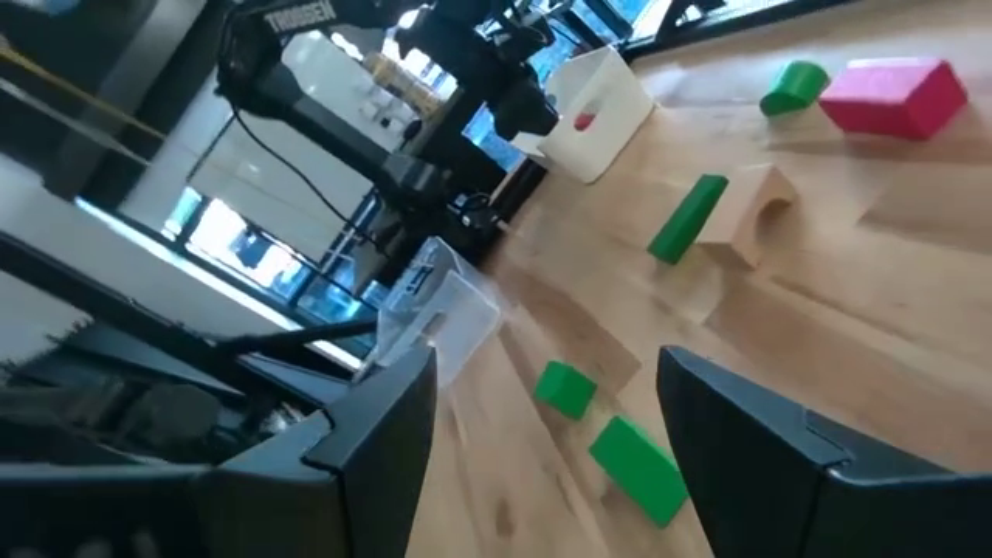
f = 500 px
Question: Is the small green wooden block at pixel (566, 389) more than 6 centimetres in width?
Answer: No.

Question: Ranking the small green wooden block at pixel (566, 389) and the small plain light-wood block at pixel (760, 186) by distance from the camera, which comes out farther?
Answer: The small green wooden block.

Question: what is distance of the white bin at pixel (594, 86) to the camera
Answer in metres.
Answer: 0.549 metres.

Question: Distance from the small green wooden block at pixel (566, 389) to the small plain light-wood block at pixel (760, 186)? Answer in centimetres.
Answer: 18.5 centimetres.

